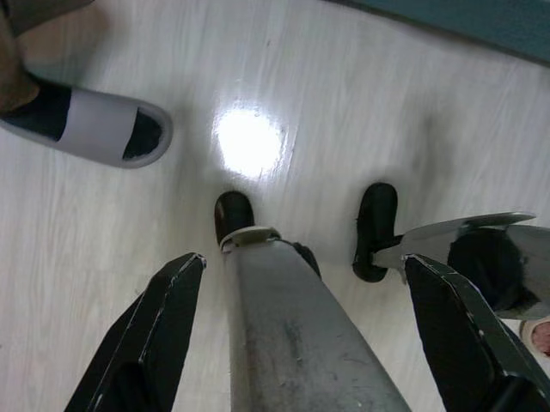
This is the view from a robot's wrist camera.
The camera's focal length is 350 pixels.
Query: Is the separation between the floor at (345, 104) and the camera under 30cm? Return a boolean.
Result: false
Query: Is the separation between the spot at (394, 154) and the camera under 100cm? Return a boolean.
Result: true
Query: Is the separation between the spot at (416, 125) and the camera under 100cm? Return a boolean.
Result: true
